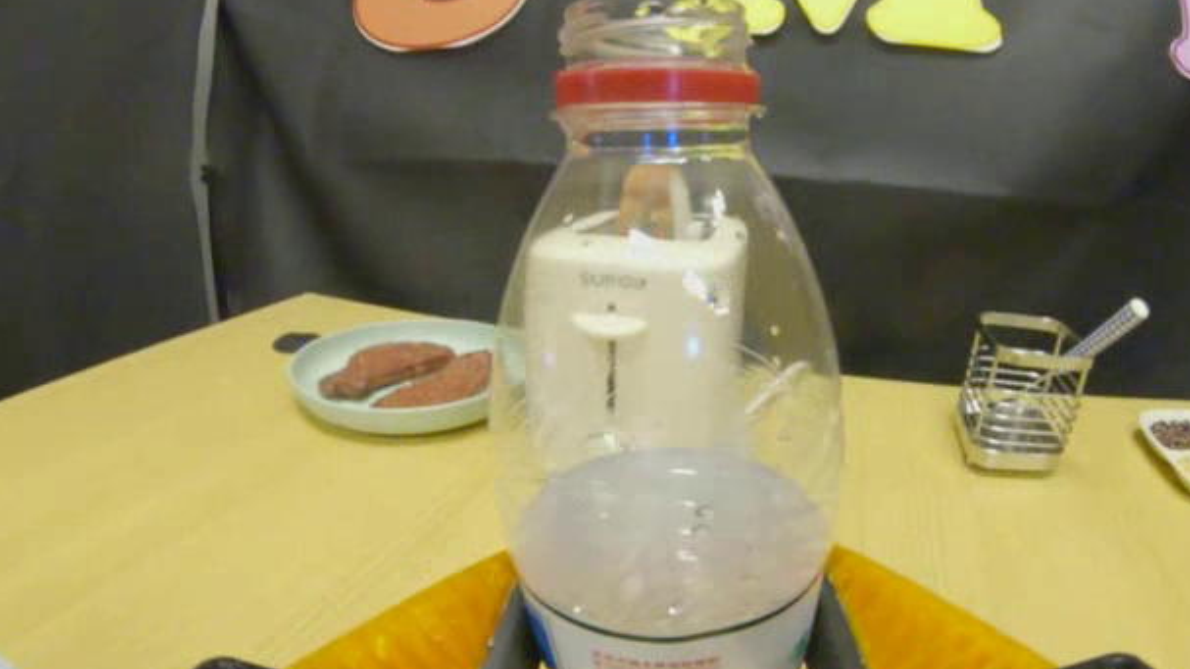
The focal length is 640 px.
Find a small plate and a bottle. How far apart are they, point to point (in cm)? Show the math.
Small plate: pixel (463, 336), depth: about 57.7 cm
Bottle: pixel (663, 409), depth: about 9.0 cm
Offset in the image plane: about 19.2 cm
Depth offset = 57.7 - 9.0 = 48.7 cm
Straight-line distance = sqrt(offset in the image plane^2 + depth offset^2) = sqrt(19.2^2 + 48.7^2) = 52.3 cm
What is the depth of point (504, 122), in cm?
69.0
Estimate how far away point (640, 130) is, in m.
0.092
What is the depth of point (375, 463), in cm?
37.5
